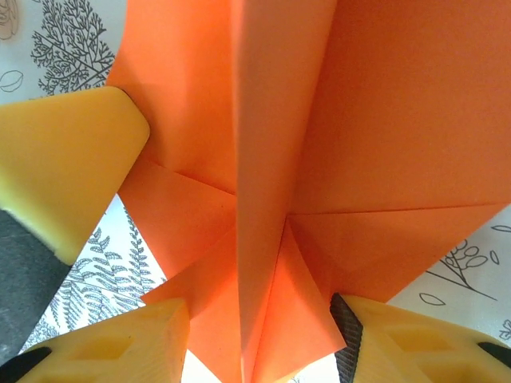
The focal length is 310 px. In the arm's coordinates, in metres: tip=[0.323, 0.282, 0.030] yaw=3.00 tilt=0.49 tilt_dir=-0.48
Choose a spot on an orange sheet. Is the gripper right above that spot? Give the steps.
Orange sheet: at (352, 120)
Going straight down, the gripper lands at: (261, 310)
Offset right in the picture ≈ 0.021 m
Offset up in the picture ≈ 0.054 m
Picture right, in the arm's axes = (cos(yaw), sin(yaw)) = (cos(3.00), sin(3.00)) = (-0.990, 0.141)
Picture up, in the arm's axes = (-sin(yaw), cos(yaw)) = (-0.141, -0.990)
Move = offset right × picture right + offset up × picture up = 0.021 × (-0.990, 0.141) + 0.054 × (-0.141, -0.990) = (-0.028, -0.050) m
New position = tip + move = (0.323, 0.282) + (-0.028, -0.050) = (0.295, 0.232) m
Length of the move = √((-0.028)² + (-0.050)²) = 0.057 m
Lined up (within 0.02 m)? 0.057 ≥ 0.02, so no
